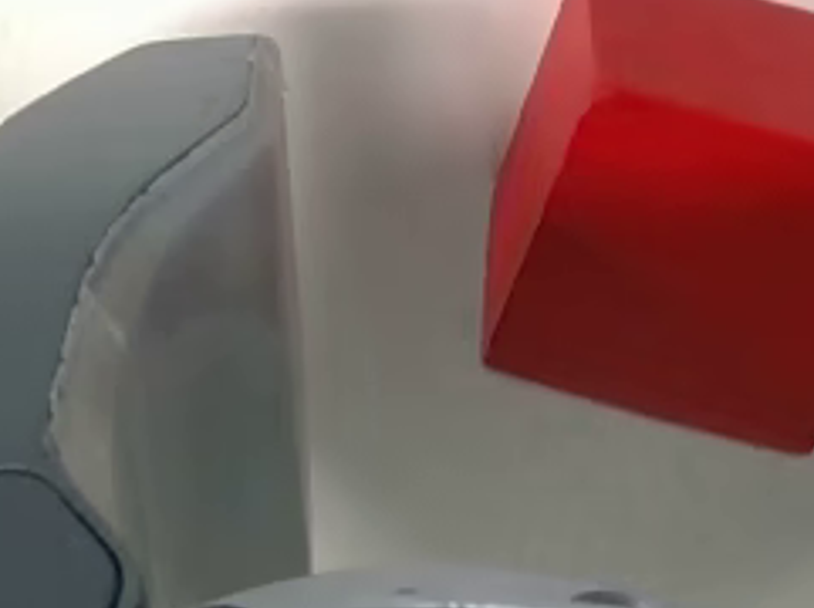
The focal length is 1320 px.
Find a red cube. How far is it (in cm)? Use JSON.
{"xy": [734, 204], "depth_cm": 13.6}
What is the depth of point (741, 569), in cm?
21.4
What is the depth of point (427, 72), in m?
0.18
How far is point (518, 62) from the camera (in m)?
0.18
